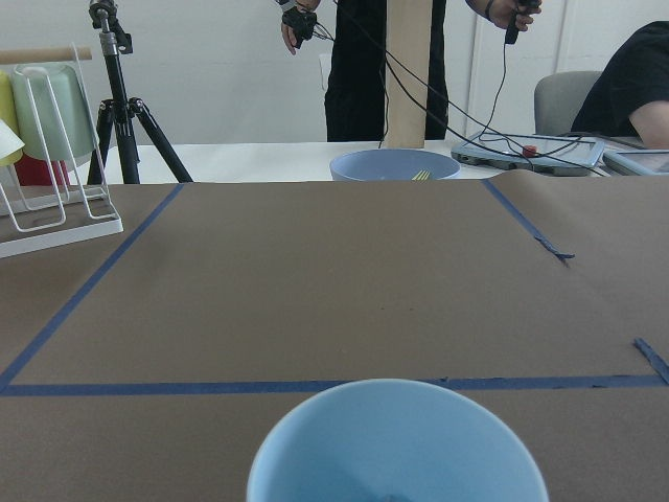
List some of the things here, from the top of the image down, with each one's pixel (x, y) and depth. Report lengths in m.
1. gray chair: [559, 96], 1.512 m
2. light green cup: [72, 106], 0.477 m
3. black tripod: [118, 112], 0.744 m
4. yellow cup: [7, 114], 0.457 m
5. light blue bowl: [378, 164], 0.808 m
6. white dish rack: [68, 210], 0.539 m

